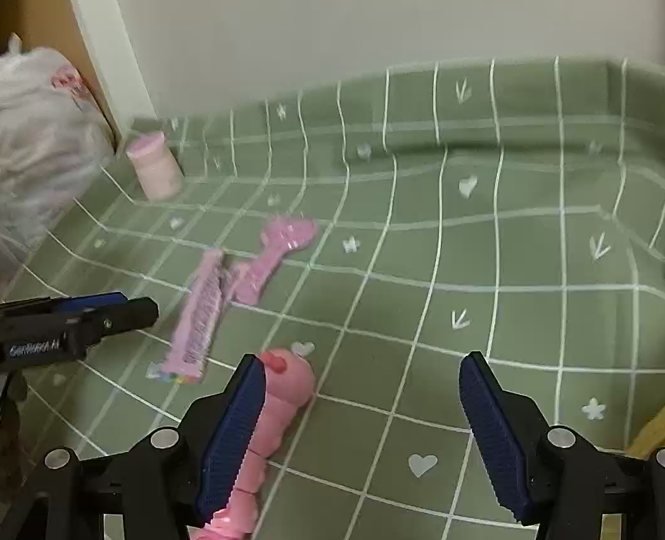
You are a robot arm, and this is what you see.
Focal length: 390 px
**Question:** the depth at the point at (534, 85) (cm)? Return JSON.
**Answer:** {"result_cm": 22}

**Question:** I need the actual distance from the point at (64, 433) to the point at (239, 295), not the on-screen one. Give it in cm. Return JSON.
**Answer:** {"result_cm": 19}

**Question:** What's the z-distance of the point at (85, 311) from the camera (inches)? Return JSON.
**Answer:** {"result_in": 7}

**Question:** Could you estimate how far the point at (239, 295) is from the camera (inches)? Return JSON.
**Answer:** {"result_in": 12}

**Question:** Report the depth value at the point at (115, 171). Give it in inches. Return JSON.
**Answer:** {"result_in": 16}

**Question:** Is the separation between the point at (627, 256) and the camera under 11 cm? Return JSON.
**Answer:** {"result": false}

